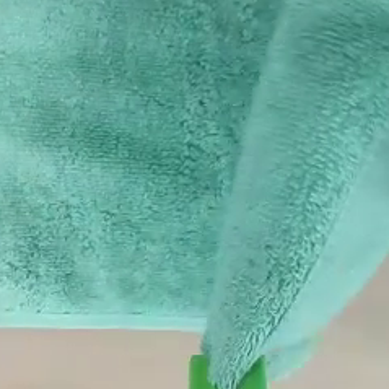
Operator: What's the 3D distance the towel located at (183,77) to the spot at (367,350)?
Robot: 6.6 in
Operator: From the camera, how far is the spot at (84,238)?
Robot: 9.2 in
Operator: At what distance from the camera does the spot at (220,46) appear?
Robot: 8.9 in
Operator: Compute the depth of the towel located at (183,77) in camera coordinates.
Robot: 8.9 in
